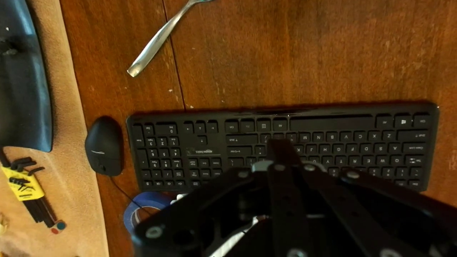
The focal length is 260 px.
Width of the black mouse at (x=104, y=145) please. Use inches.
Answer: 2.3 in or so.
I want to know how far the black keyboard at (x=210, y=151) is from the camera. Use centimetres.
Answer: Approximately 41.3 cm.
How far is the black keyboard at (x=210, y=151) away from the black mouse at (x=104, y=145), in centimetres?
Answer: My estimate is 17.0 cm.
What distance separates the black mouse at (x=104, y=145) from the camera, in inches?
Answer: I'd estimate 16.5 in.
